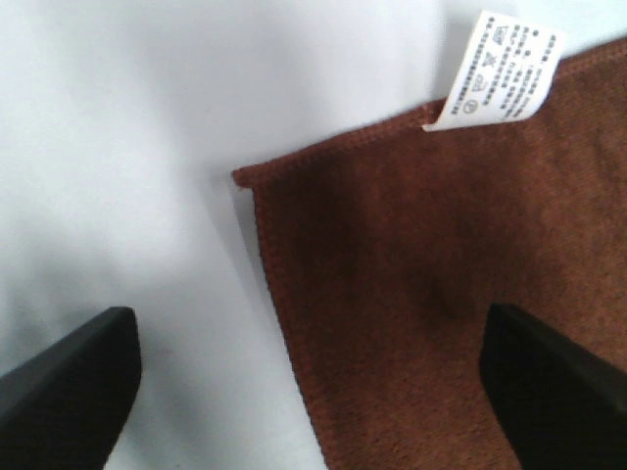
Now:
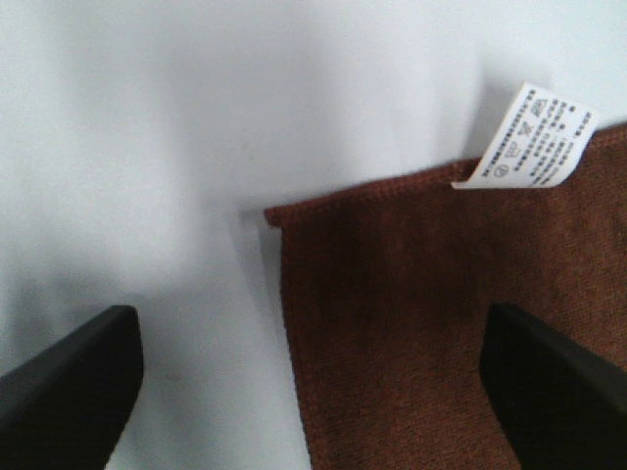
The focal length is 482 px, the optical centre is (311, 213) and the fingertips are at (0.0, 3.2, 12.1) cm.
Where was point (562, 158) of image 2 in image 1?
[532, 86]
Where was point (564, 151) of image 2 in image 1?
[533, 78]
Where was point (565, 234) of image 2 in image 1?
[547, 167]
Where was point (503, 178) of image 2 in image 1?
[473, 114]
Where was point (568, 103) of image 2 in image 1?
[531, 27]
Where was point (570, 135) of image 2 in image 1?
[537, 61]
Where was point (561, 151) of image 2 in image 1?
[530, 79]
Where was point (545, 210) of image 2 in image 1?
[522, 143]
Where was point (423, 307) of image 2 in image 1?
[408, 255]
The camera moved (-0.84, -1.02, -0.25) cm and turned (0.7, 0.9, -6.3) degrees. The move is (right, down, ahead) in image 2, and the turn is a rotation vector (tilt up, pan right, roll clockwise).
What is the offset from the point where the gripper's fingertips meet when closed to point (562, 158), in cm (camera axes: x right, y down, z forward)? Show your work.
In image 1: (532, 86)
Lens distortion: small
Corrected for the turn = (532, 86) rotated by (-0.7, -0.9, 6.3) degrees = (534, 117)
Shift in y = 117 - 158 = -41 px
Pixels from centre = 117 - 213 = -96 px
Depth = (focal length × move down - pixels from centre × move ahead) / shift = (482 × (-1.02) - (-96) × (-0.25)) / (-41) = (-491.64 - 24) / (-41) = -515.64 / (-41) = 12.6 cm
Right of the camera = (x - centre x) × depth / focal length = (562 - 311) × 12.6 / 482 = 6.6 cm
Down from the camera = (y - centre y) × depth / focal length = (158 - 213) × 12.6 / 482 = -1.4 cm
From the fingertips = (right, down, depth) - fingertips = (6.6, -1.4, 12.6) - (0.0, 3.2, 12.1) = (6.6, -4.6, 0.5) cm
Would the fingertips close on that exact spot? no
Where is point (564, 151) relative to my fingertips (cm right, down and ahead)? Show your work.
In image 1: (533, 78)
Lens distortion: small
Corrected for the turn = (533, 78) rotated by (-0.7, -0.9, 6.3) degrees = (536, 110)
Shift in y = 110 - 151 = -41 px
Pixels from centre = 110 - 213 = -103 px
Depth = (focal length × move down - pixels from centre × move ahead) / shift = (482 × (-1.02) - (-103) × (-0.25)) / (-41) = (-491.64 - 25.75) / (-41) = -517.39 / (-41) = 12.6 cm
Right of the camera = (x - centre x) × depth / focal length = (564 - 311) × 12.6 / 482 = 6.6 cm
Down from the camera = (y - centre y) × depth / focal length = (151 - 213) × 12.6 / 482 = -1.6 cm
From the fingertips = (right, down, depth) - fingertips = (6.6, -1.6, 12.6) - (0.0, 3.2, 12.1) = (6.6, -4.8, 0.5) cm
Would the fingertips close on that exact spot? no
